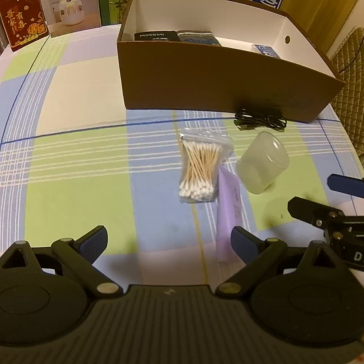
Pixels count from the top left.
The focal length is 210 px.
Looking at the brown box at (x=219, y=81) and point (x=80, y=320), what sits nearer the lens is point (x=80, y=320).
From the lens, the tabletop at (x=68, y=179) is about twenty-four centimetres away.
Comparing point (x=174, y=26) with point (x=234, y=127), the object at greater depth is point (x=174, y=26).
The range from the camera to point (x=60, y=179) is twenty-four centimetres.
From the lens, point (x=192, y=80) is about twenty-five centimetres away.
Of point (x=253, y=265) and point (x=280, y=113), the one in front from the camera's view is point (x=253, y=265).
